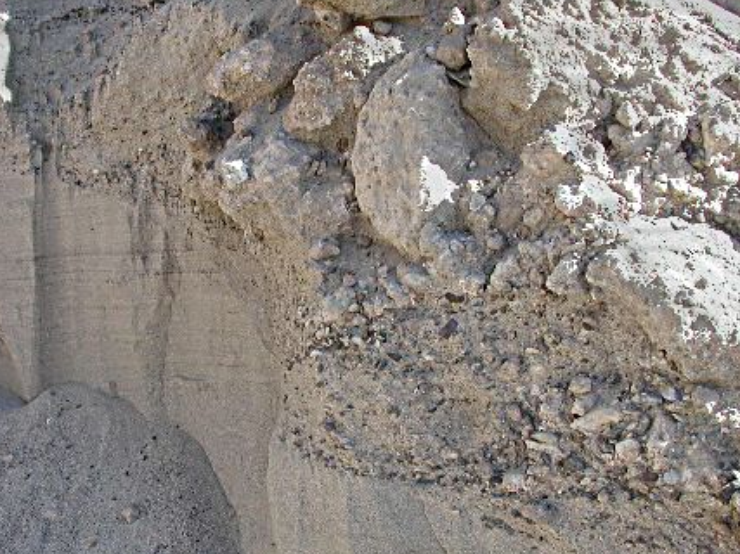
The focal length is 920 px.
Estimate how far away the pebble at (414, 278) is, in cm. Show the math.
Edge pixels: (396, 270), (431, 284)
Physical size ≈ 11.5 cm
Size in the image = √((431 − 396)² + (284 − 270)²) = 38 px
Distance from the camera = focal length × physical size ÷ size in the image = 920 × 11.5 ÷ 38 = 278.4 cm
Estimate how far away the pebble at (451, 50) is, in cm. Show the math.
Edge pixels: (455, 30), (455, 70)
Physical size ≈ 12.9 cm
Size in the image = 70 − 30 = 40 px
Distance from the camera = focal length × physical size ÷ size in the image = 920 × 12.9 ÷ 40 = 296.7 cm
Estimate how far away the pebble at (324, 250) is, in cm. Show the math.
Edge pixels: (309, 249), (340, 249)
Physical size ≈ 10.0 cm
Size in the image = 340 − 309 = 31 px
Distance from the camera = focal length × physical size ÷ size in the image = 920 × 10.0 ÷ 31 = 296.8 cm
